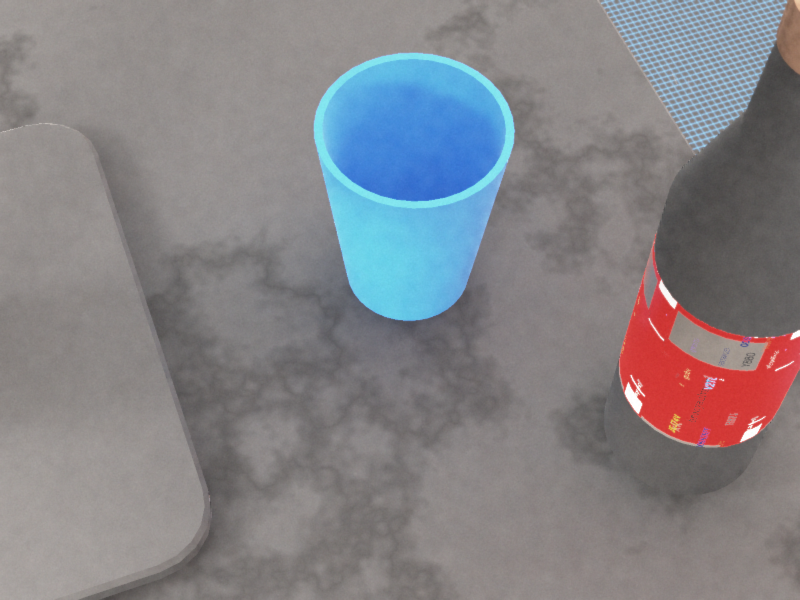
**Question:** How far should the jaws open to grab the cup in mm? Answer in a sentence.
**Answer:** The estimated width of the cup is 68 mm.

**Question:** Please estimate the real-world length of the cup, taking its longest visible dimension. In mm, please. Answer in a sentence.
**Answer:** The true length of the cup, not its pixel size, is 105 mm.

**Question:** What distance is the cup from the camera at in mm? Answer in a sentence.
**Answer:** Looking through the camera, the cup is about 566 mm away.

